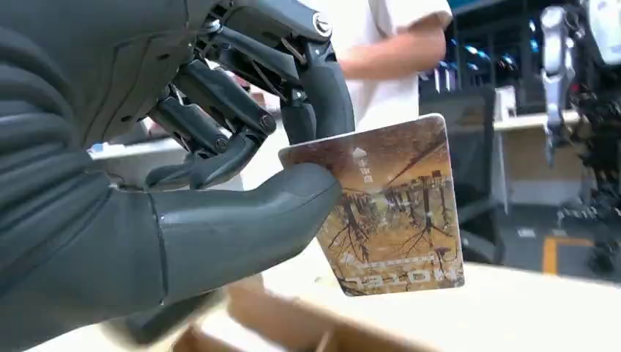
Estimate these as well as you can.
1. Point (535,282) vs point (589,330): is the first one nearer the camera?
No.
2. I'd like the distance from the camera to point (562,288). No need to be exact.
Around 0.37 m.
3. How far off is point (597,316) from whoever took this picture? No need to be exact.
Around 0.32 m.
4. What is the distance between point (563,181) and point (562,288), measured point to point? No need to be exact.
Around 2.25 m.
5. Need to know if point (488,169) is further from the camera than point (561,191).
No.
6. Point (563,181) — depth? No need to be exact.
Around 2.12 m.
